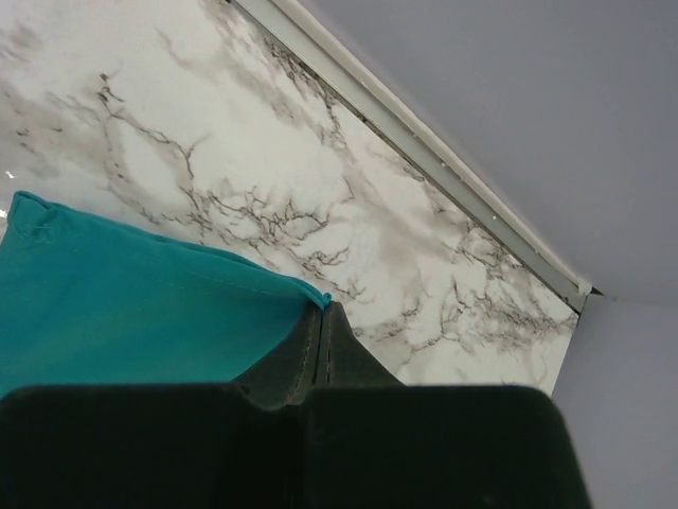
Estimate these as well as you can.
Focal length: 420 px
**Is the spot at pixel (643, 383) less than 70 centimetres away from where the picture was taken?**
yes

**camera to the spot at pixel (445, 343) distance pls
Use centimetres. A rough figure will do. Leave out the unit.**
34

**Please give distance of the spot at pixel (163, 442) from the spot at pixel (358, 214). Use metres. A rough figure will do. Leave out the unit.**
0.26

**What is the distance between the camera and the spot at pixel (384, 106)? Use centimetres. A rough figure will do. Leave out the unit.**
30

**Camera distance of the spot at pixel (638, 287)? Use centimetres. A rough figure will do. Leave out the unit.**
42

